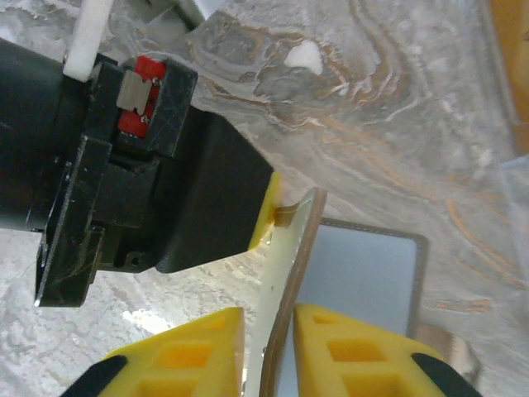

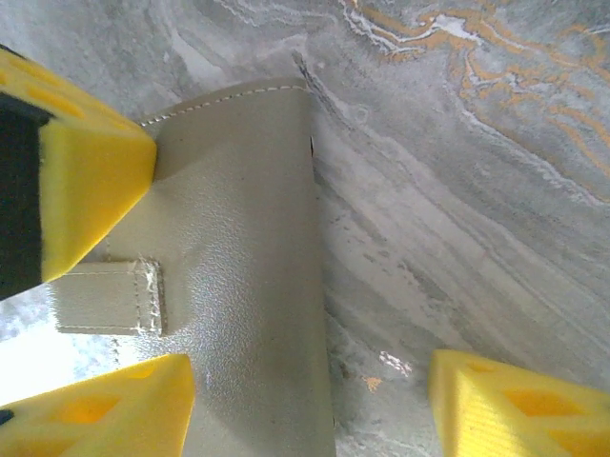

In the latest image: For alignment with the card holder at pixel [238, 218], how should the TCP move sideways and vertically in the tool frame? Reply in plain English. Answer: Jog 1.8 centimetres left and 3.3 centimetres up.
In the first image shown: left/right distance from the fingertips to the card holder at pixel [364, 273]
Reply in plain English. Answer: Close to 4.8 centimetres right.
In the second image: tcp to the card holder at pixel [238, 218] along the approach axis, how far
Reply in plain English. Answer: About 1.9 centimetres, forward only.
